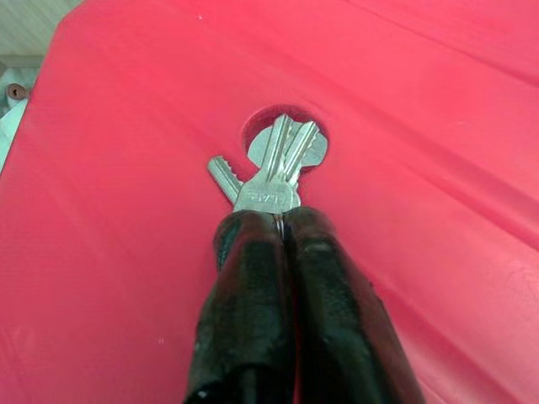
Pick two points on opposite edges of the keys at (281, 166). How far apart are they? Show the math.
Real size: about 3.9 cm
Edge pixels: (229, 199), (325, 139)
Size in pixels = sqrt((325 - 229)^2 + (199 - 139)^2) = 113 px
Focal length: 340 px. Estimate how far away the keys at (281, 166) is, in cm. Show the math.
Depth = focal length * real size / size in pixels = 340 * 3.9 / 113 = 11.7 cm
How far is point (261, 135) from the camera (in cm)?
12.8
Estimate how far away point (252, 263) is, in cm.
6.4
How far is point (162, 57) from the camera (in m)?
0.15
